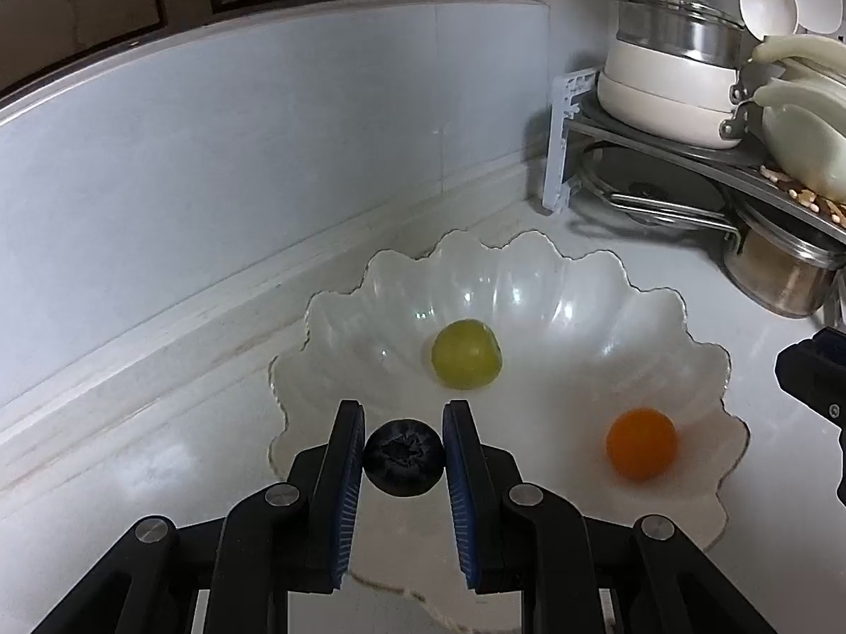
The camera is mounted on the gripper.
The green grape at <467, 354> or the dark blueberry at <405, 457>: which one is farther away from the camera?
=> The green grape
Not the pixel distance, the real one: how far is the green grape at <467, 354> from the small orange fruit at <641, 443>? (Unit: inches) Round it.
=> 5 inches
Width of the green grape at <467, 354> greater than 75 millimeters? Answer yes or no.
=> No
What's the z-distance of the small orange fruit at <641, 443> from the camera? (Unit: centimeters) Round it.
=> 22 centimeters
